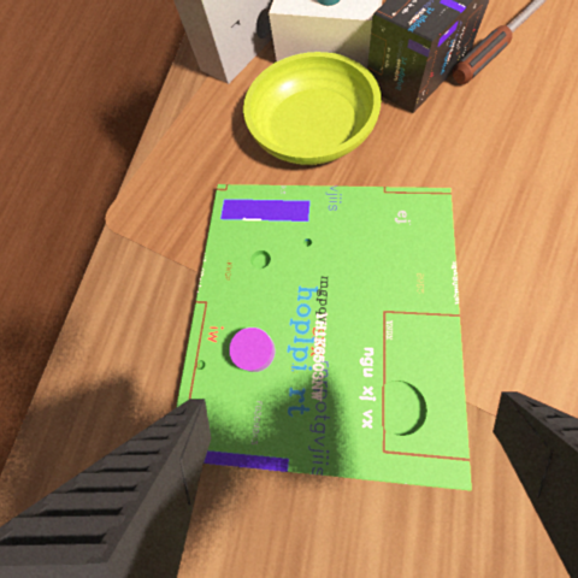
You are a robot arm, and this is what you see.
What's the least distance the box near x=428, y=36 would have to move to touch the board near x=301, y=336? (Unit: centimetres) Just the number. 7.2
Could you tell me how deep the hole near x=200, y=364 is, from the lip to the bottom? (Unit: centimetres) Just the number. 0.5
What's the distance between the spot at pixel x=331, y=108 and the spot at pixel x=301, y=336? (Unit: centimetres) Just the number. 18.5
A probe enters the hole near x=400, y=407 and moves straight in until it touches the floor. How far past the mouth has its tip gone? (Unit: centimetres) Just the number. 0.5
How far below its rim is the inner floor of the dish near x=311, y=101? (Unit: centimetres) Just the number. 1.9
